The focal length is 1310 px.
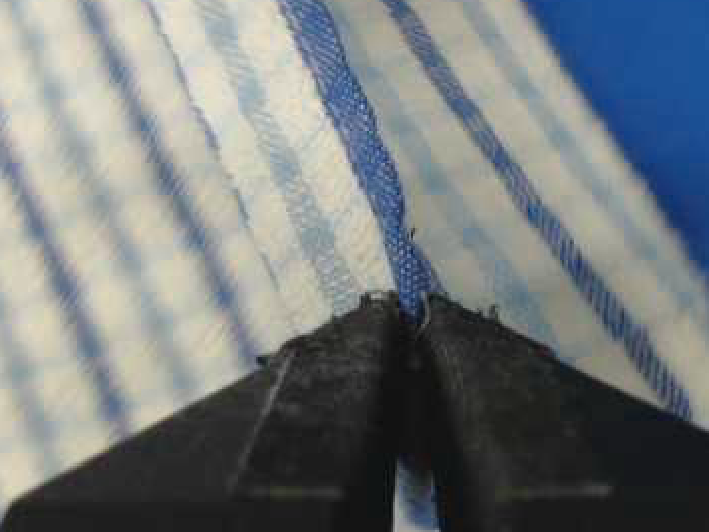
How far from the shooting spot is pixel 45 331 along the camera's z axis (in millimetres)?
242

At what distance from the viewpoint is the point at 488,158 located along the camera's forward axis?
25.4 centimetres

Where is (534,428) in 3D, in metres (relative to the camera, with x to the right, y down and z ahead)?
(0.014, 0.012, 0.099)

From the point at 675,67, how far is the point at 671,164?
0.86 inches

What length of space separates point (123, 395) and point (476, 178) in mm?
78

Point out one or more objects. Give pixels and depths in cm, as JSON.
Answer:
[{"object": "towel", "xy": [160, 79], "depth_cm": 25.4}]

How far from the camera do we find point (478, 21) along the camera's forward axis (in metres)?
0.268

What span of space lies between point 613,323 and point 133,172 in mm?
94

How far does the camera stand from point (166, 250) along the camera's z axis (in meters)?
0.245

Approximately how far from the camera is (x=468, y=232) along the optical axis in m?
0.247

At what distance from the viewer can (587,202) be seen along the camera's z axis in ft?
0.819

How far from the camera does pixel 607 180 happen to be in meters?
0.252

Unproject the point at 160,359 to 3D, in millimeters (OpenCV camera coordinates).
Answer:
(-35, 17, 239)

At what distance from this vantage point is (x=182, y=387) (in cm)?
23.7
